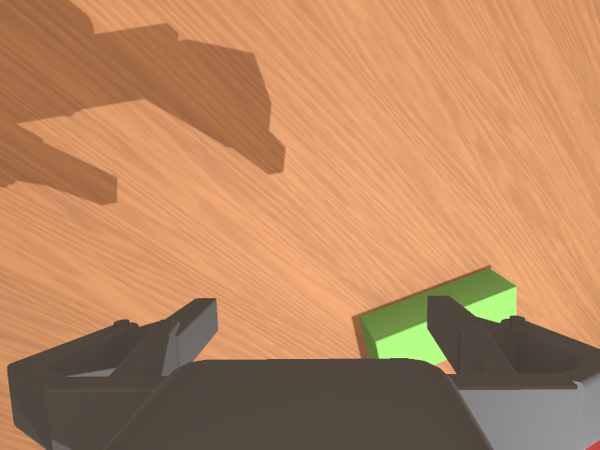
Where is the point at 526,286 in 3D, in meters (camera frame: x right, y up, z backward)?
(0.232, -0.063, -0.347)

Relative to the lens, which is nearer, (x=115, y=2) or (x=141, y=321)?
(x=115, y=2)

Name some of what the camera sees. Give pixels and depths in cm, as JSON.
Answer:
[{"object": "block", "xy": [410, 317], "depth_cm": 29.6}]

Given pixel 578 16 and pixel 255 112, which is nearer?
pixel 255 112

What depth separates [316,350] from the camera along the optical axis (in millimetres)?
317

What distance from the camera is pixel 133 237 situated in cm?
25.0

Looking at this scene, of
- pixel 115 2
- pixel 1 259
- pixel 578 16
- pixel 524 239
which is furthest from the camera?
pixel 524 239

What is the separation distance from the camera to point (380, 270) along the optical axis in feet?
0.991

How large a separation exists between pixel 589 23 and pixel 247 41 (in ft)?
0.877

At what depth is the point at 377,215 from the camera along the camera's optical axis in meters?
0.283

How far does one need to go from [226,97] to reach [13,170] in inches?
5.11

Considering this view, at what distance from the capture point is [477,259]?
0.321 meters

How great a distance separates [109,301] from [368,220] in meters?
0.198

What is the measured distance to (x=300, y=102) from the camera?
0.242 metres

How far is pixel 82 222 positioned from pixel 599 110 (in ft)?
1.366

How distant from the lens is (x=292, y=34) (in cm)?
22.7

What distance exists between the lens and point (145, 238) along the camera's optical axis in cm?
25.2

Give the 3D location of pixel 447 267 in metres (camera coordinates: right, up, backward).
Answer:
(0.136, -0.039, -0.317)
